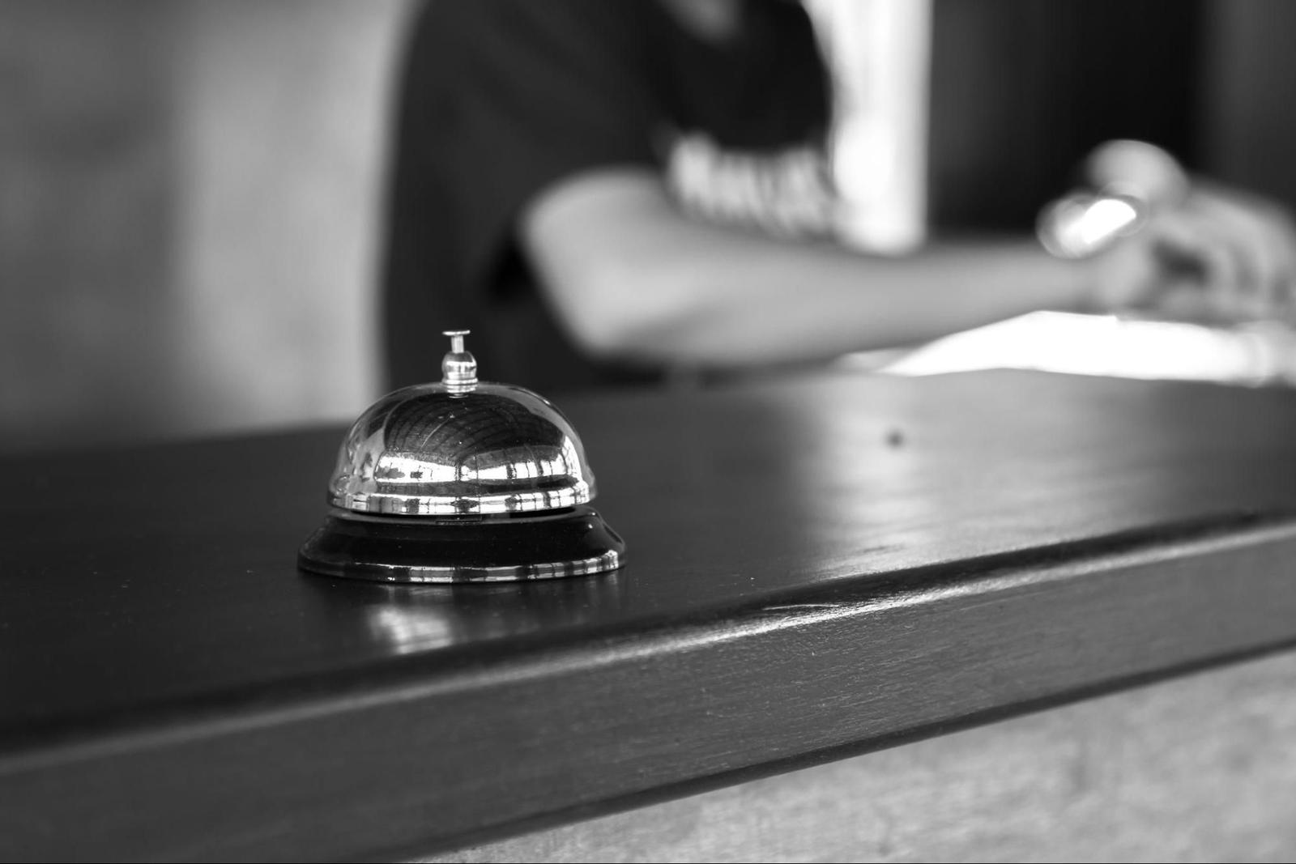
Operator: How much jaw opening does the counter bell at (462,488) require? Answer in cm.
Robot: 6.9 centimeters.
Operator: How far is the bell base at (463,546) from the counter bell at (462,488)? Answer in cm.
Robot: 1.5 centimeters.
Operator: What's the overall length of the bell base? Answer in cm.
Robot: 8.5 centimeters.
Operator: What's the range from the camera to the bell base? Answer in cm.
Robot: 60.0 centimeters.
